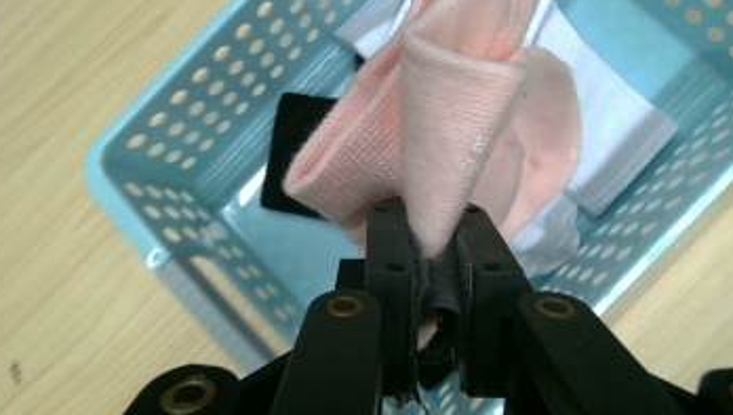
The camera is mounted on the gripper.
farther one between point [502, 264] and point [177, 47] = point [177, 47]
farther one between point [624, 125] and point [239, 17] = point [624, 125]
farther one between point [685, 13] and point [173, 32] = point [173, 32]
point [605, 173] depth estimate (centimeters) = 24.9
